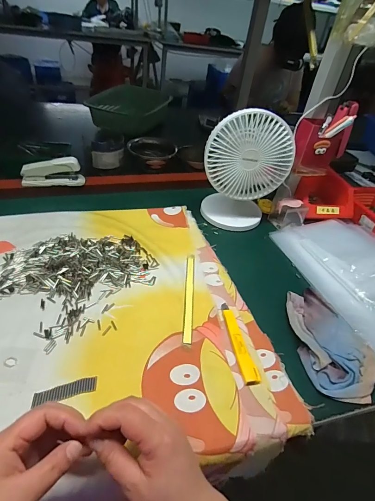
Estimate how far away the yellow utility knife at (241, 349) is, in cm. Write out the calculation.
Edge pixels: (224, 304), (254, 384)
Physical size across the view: about 12.1 cm
Apparent size = sqrt((254 - 224)^2 + (384 - 304)^2) = 85 px
Focal length: about 300 px
Depth = focal length * physical size / apparent size = 300 * 12.1 / 85 = 42.7 cm
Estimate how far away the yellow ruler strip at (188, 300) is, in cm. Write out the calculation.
Edge pixels: (191, 255), (186, 345)
Physical size across the view: about 14.4 cm
Apparent size = sqrt((191 - 186)^2 + (345 - 255)^2) = 90 px
Depth = focal length * physical size / apparent size = 300 * 14.4 / 90 = 48.0 cm
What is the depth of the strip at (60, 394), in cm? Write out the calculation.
Edge pixels: (31, 401), (96, 382)
Physical size across the view: about 7.9 cm
Apparent size = sqrt((96 - 31)^2 + (401 - 382)^2) = 68 px
Depth = focal length * physical size / apparent size = 300 * 7.9 / 68 = 34.9 cm
